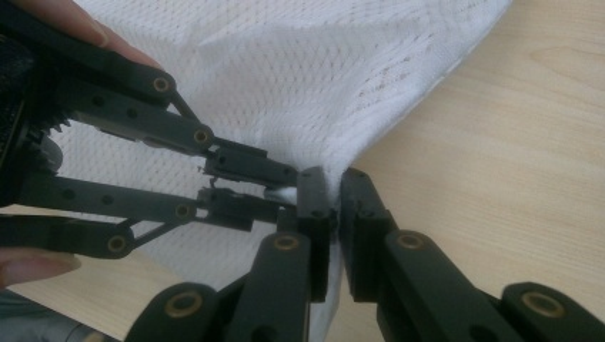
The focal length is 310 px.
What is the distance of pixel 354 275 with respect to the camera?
7.8 cm

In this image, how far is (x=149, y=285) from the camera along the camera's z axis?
0.225 m

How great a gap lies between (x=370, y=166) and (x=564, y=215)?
0.365 ft

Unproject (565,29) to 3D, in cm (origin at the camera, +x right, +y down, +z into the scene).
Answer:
(15.2, -8.2, 17.8)

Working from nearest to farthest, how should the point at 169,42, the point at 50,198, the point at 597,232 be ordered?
the point at 50,198, the point at 597,232, the point at 169,42

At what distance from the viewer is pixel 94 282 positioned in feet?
0.776

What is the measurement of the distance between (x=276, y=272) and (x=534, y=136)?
187 mm

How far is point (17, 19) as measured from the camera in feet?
0.336

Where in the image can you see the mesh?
(321, 73)

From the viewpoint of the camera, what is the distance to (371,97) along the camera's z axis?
5.02 inches

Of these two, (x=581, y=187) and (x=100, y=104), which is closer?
(x=100, y=104)

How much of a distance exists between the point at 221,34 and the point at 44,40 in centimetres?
10.9

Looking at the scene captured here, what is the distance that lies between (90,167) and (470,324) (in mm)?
259

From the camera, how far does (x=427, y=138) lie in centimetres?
19.0

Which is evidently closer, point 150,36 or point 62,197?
point 62,197

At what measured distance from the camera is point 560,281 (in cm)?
17.2

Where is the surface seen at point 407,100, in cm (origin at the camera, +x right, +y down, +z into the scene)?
(4.2, -2.8, 12.3)

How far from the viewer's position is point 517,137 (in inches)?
7.10
